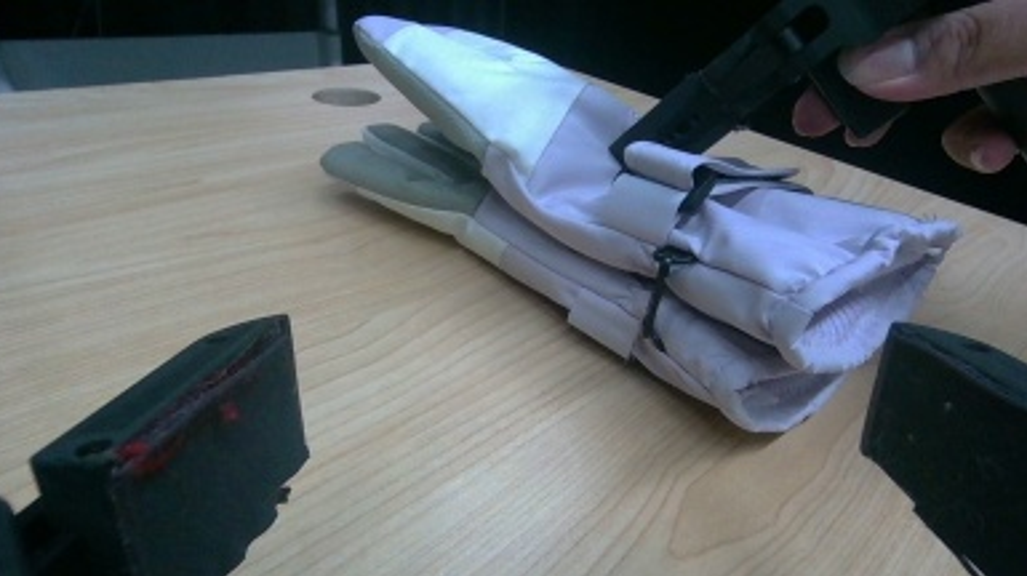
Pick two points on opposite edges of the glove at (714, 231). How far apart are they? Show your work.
Actual span ≈ 19.0 cm
Endpoints: (426, 114), (910, 311)
Span in pixels = √((910 − 426)² + (311 − 114)²) = 523 px
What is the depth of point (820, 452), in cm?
18.5
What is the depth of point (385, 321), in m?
0.215
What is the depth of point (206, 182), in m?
0.294
